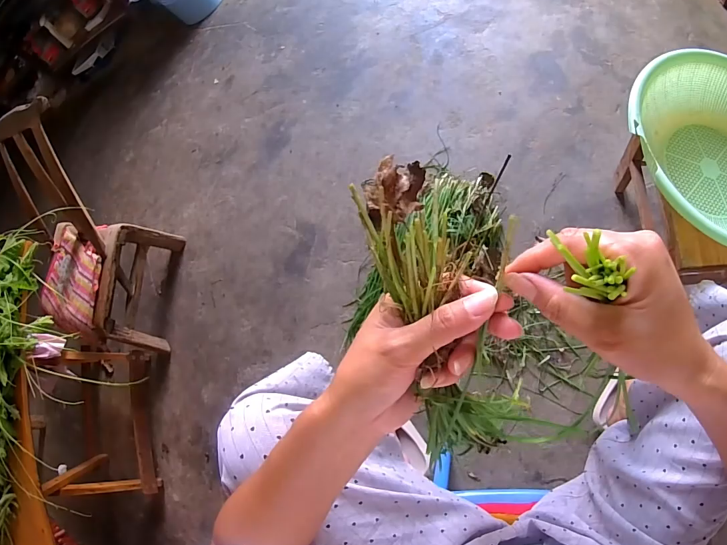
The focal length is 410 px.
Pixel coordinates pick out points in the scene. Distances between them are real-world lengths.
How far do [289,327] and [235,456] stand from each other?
0.627 meters

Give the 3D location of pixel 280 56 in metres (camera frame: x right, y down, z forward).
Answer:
(-0.291, -0.675, 1.158)

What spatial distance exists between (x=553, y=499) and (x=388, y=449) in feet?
0.764

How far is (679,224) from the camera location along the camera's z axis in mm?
459

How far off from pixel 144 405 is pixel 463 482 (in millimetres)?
897

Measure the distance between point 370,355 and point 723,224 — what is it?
563 millimetres

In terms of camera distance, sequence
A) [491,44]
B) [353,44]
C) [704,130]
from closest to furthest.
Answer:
[704,130]
[491,44]
[353,44]

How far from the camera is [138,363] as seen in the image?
3.446ft

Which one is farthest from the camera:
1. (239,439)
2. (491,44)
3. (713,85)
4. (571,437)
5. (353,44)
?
(353,44)

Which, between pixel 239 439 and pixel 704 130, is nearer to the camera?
pixel 239 439

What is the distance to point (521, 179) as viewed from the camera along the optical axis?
0.837 meters

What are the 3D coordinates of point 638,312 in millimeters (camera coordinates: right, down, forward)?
(133, 19, 167)

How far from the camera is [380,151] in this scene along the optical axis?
96.8cm

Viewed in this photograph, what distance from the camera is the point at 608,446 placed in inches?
16.50

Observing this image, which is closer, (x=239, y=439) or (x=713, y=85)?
(x=239, y=439)

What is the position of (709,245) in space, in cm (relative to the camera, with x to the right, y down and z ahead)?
(49.1, -4.8, 43.5)

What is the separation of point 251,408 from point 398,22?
108.9cm

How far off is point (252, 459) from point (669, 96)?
73.9cm

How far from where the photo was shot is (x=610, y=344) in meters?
0.174

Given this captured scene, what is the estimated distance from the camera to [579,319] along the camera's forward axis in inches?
7.29

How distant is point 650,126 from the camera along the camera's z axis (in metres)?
0.485

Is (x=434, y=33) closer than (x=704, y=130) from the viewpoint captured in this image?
No

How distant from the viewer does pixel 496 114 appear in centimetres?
88.7
